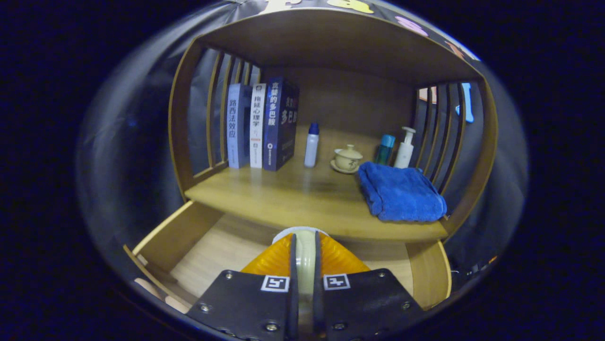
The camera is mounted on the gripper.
[request] Distance from the white pump bottle @ [404, 148] to the dark navy book @ [279, 123]?
1) 60.5 cm 2) 36.1 cm 3) 101.4 cm
[reply] 2) 36.1 cm
[request] Who's closer to the camera, the open drawer @ [212, 251] or the blue cap @ [313, 129]?
1) the open drawer 2) the blue cap
[reply] 1) the open drawer
[request] is the white pump bottle @ [404, 148] more distant from the lens than the spot at pixel [429, 164]
1) No 2) Yes
[reply] 2) Yes
